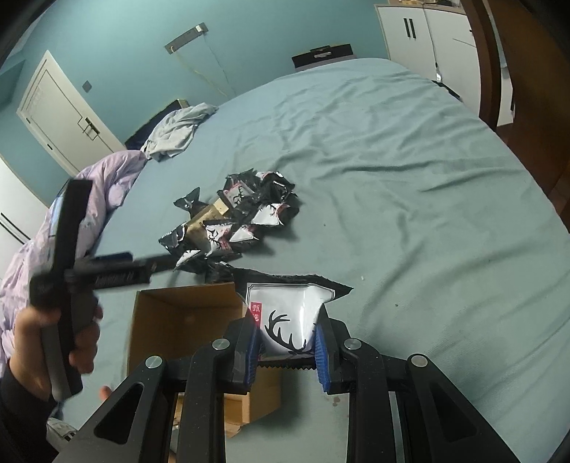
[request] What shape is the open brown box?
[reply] The box is rectangular.
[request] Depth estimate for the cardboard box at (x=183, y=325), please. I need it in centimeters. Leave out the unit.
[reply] 28.4
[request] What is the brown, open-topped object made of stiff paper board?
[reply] A cardboard box
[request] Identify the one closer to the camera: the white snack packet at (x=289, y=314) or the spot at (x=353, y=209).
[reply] white snack packet at (x=289, y=314)
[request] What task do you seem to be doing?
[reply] I seem to be moving small black and white packets between the pile on the bed and the open box.
